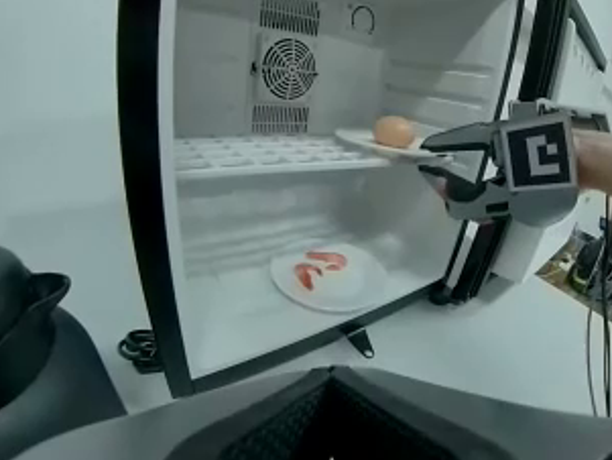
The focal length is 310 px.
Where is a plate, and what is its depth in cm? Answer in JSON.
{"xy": [348, 281], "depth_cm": 39.7}
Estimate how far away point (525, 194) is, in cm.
20.8
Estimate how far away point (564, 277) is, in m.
1.885
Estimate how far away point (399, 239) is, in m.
0.514
